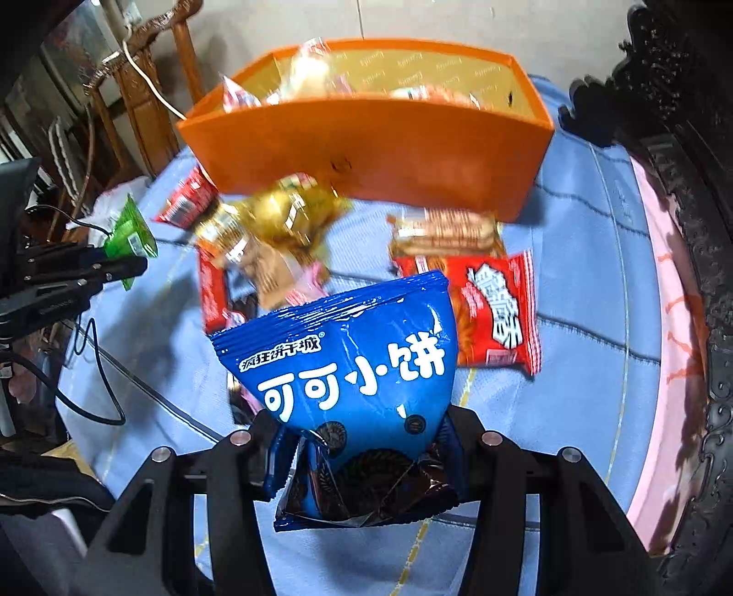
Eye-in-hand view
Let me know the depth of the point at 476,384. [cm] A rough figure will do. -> 19 centimetres
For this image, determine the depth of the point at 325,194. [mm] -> 234 millimetres
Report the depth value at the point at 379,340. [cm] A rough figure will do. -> 9 centimetres
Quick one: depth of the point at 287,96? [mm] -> 207 millimetres
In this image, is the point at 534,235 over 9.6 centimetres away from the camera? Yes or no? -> yes
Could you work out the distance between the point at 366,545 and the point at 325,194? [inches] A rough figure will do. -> 11 inches
